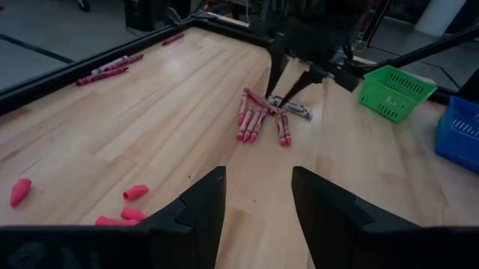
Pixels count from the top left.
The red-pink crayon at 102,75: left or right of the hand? Left, no doubt.
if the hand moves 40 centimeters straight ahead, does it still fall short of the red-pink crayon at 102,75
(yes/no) No
